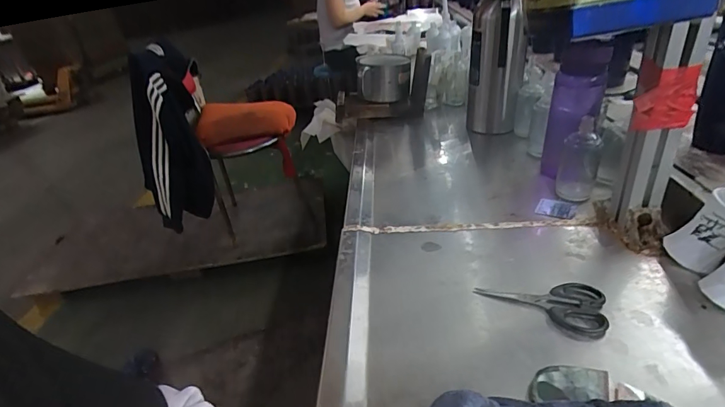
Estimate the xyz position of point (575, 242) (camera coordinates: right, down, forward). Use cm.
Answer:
(28.2, 5.2, 54.8)

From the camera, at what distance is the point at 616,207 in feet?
1.886

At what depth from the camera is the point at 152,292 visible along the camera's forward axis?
1.669 metres

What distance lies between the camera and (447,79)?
104.9 centimetres

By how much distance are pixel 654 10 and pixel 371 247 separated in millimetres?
411

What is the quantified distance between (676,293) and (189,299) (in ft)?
5.134

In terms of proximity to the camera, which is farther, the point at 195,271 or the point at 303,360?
the point at 195,271

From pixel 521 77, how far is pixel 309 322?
984 mm

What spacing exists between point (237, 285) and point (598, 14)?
4.772ft

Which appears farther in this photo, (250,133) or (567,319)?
(250,133)

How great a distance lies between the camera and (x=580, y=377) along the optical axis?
1.213 feet

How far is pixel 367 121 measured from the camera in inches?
41.43

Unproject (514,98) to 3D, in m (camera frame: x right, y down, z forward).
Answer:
(0.318, -0.219, 0.862)

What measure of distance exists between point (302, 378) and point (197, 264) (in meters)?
0.814

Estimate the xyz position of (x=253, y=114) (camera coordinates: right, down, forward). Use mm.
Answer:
(-448, -365, 1704)

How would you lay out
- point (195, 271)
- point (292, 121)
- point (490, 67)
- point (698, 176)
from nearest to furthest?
point (698, 176), point (490, 67), point (292, 121), point (195, 271)

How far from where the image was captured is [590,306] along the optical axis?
1.456ft

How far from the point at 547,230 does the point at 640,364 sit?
224mm

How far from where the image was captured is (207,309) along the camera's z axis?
62.02 inches

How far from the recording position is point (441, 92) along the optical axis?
107.2 centimetres

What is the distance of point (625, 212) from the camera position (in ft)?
1.784

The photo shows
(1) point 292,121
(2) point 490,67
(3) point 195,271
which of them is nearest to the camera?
(2) point 490,67

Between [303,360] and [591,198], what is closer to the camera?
[591,198]
